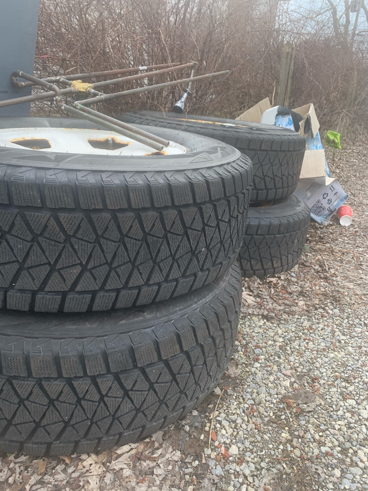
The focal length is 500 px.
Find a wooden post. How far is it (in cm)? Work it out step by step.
Pixel: (285, 75)
Edge pixels: (282, 105), (288, 42)
Apparent size = √((288 - 282)² + (105 - 42)²) = 63 px
Physical size ≈ 43.1 cm
Distance = focal length · physical size / apparent size = 500 · 43.1 / 63 = 342.1 cm
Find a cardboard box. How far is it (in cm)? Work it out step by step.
Pixel: (312, 164)
Edge pixels: (267, 97), (333, 212)
Apparent size = √((333 - 267)² + (212 - 97)²) = 133 px
Physical size ≈ 63.6 cm
Distance = focal length · physical size / apparent size = 500 · 63.6 / 133 = 239.1 cm
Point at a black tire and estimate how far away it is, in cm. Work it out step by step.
Pixel: (248, 140)
Edge pixels: (120, 114), (299, 170)
Apparent size = √((299 - 120)² + (170 - 114)²) = 188 px
Physical size ≈ 69.1 cm
Distance = focal length · physical size / apparent size = 500 · 69.1 / 188 = 183.8 cm
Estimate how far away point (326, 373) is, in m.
1.45
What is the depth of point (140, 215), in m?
1.10
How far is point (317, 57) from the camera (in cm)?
361.4
